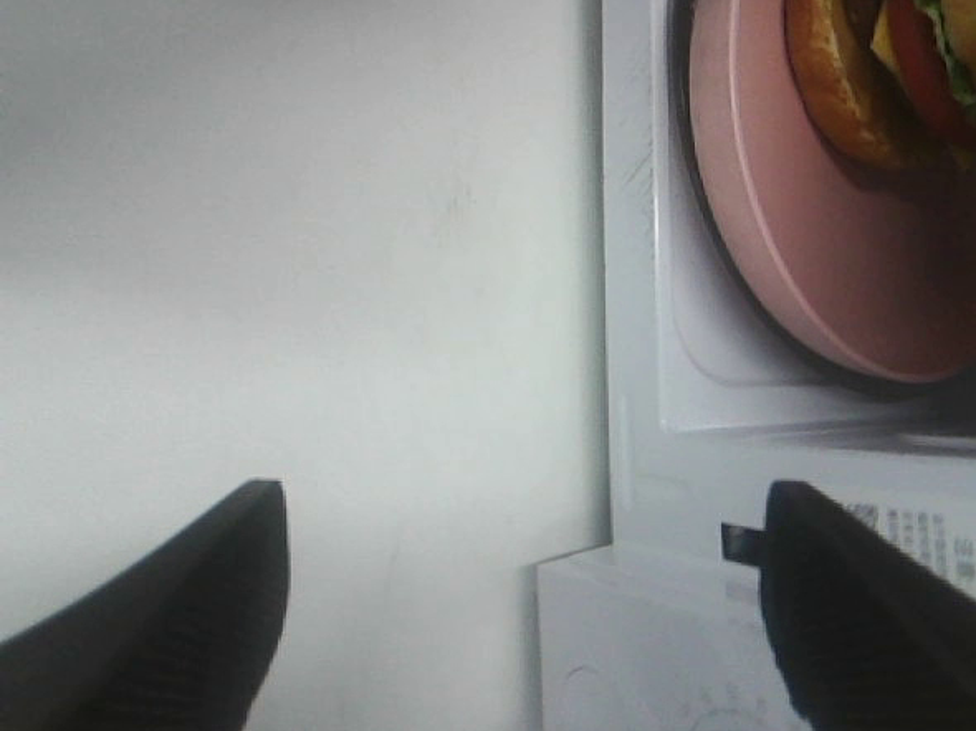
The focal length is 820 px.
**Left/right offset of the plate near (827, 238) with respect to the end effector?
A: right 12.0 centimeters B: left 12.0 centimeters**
A

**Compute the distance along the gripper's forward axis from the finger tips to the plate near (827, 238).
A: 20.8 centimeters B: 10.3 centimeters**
A

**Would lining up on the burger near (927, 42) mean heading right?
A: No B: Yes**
B

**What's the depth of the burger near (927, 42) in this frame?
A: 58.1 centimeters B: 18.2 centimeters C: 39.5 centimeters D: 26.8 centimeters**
D

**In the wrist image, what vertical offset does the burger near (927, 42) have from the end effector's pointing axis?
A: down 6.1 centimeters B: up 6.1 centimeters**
B

